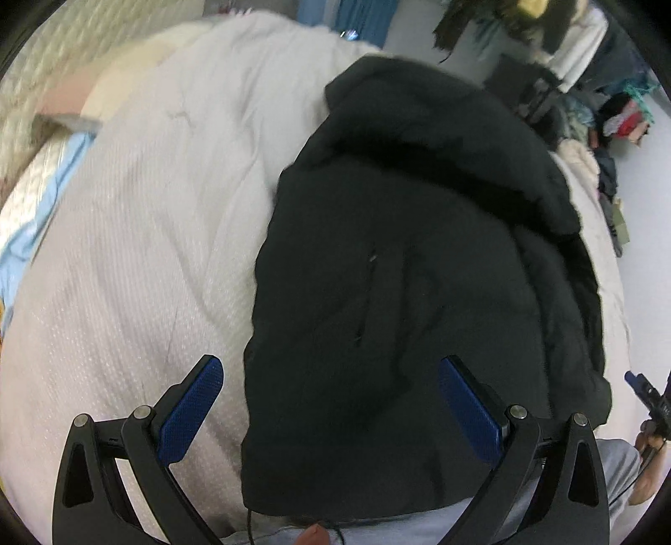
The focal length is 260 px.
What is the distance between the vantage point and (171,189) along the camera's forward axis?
0.243m

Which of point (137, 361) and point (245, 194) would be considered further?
point (245, 194)

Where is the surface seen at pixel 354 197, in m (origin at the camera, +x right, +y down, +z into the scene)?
(0.025, -0.088, 0.258)

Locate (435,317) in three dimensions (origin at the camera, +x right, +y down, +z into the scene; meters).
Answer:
(0.089, 0.029, 0.205)

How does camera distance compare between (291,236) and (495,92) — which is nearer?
(291,236)

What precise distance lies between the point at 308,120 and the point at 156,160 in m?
0.231

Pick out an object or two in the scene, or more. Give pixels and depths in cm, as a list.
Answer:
- bed [146,251]: 22.0 cm

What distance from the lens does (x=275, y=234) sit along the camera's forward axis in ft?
0.673

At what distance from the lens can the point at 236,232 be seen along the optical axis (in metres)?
0.237

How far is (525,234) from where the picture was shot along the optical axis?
26.9cm

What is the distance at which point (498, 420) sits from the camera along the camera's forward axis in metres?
0.060

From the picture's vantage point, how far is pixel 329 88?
0.998 ft

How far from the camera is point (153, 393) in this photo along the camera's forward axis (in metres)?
0.176

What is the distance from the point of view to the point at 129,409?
162mm

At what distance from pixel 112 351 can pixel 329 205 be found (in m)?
0.262

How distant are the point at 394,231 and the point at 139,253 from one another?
0.869 feet

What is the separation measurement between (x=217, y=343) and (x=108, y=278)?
146mm

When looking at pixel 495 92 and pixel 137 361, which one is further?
pixel 495 92
